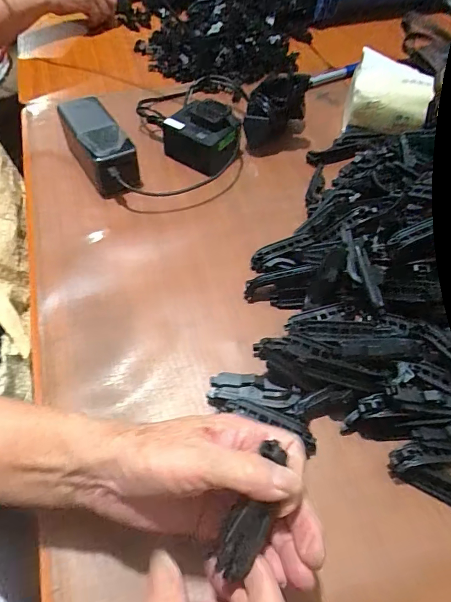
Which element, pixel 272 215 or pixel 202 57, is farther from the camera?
pixel 202 57

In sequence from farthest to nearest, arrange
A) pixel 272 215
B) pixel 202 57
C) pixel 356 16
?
pixel 356 16
pixel 202 57
pixel 272 215

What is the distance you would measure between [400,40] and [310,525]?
779 mm

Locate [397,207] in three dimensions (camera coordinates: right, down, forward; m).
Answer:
(0.165, -0.089, 0.391)

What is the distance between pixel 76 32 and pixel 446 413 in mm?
874

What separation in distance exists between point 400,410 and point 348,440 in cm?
4.9

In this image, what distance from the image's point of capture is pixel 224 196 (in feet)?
1.656

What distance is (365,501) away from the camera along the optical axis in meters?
0.308

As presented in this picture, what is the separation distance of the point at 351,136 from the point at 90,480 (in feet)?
1.747

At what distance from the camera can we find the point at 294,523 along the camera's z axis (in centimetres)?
23.0

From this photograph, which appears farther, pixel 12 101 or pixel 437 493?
pixel 12 101

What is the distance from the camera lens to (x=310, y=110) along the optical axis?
61.2 cm

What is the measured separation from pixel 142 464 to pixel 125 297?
0.219 metres

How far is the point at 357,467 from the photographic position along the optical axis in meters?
0.323

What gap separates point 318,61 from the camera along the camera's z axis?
760mm

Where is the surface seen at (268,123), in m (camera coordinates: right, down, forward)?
(0.057, -0.234, 0.541)

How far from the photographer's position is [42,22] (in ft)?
2.413

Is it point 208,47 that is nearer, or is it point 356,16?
point 208,47

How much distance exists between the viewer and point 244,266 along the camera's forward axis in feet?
1.428

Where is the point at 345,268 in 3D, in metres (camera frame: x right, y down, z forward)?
(0.113, -0.031, 0.386)

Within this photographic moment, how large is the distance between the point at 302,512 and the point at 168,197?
365 millimetres

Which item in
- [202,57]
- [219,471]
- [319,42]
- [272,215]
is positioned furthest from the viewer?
[319,42]

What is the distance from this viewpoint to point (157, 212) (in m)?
0.481
